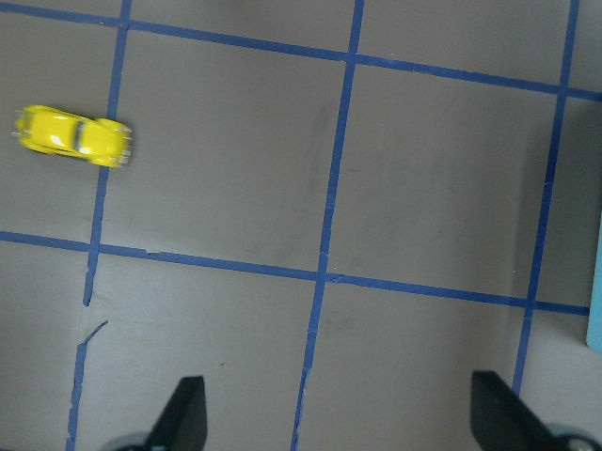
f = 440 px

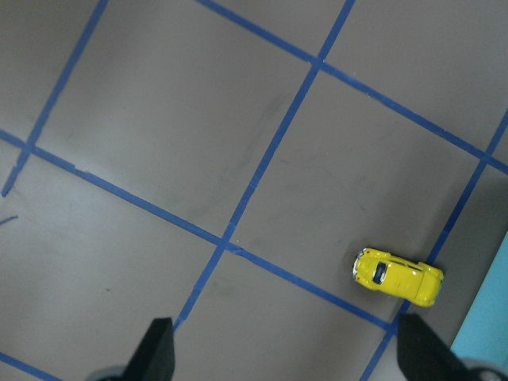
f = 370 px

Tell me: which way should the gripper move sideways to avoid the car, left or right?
left
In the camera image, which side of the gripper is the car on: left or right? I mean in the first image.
left
